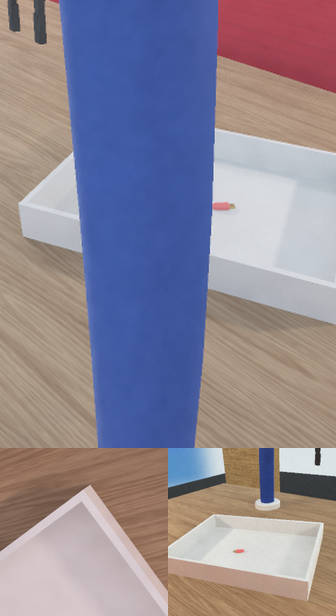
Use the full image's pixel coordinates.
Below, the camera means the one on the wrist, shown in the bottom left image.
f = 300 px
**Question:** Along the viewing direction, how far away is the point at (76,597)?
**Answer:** 29.6cm

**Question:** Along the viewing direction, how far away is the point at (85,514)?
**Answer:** 27.5cm

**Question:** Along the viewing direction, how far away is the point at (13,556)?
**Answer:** 29.5cm

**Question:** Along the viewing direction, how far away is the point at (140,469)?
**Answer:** 26.1cm

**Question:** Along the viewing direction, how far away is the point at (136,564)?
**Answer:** 23.9cm

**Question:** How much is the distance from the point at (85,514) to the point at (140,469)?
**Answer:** 6.2cm

